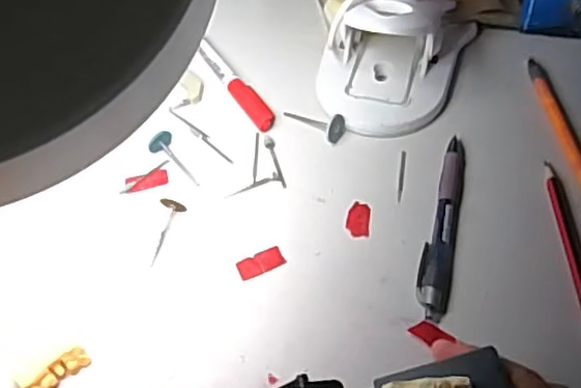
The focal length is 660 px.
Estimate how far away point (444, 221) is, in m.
0.42
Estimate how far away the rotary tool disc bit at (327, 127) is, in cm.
47.7
